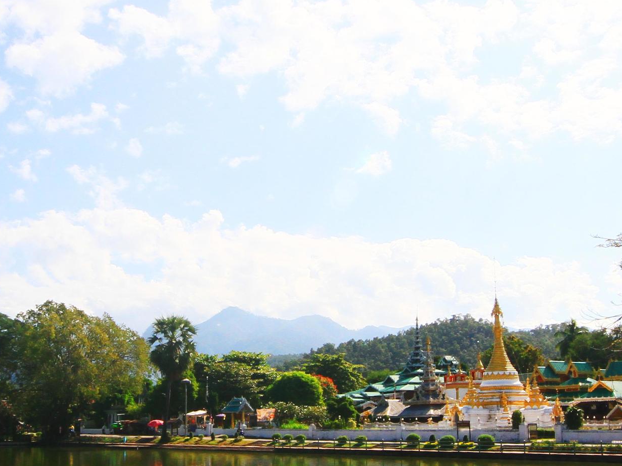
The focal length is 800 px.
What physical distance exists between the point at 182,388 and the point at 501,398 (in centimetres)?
2390

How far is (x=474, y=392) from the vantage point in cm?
5284

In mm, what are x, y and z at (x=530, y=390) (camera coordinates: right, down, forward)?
(14497, 10717, 56572)

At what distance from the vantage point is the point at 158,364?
5993cm

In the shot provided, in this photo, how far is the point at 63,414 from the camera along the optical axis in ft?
182

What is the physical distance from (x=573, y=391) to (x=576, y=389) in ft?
3.48

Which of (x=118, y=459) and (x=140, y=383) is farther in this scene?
(x=140, y=383)

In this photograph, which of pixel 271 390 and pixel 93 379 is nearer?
pixel 93 379

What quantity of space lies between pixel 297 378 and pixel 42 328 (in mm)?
24422

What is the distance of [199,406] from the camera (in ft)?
225

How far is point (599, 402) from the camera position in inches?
2286

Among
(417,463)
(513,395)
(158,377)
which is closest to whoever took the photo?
(417,463)

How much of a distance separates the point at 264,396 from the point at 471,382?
23.3 meters

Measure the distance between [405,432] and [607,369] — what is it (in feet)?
133

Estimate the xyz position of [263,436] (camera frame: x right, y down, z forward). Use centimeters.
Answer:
(-329, 1361, 5318)

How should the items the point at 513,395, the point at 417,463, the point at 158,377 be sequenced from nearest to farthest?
the point at 417,463 → the point at 513,395 → the point at 158,377

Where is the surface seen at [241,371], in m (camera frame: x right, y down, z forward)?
(-6.44, 12.56, 71.91)

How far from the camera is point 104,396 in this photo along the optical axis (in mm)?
60031

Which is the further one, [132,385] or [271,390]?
[271,390]

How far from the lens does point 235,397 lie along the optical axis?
2722 inches

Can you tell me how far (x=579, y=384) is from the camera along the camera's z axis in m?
67.7

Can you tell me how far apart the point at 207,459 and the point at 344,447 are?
7940 millimetres

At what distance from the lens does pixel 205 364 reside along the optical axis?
229 ft
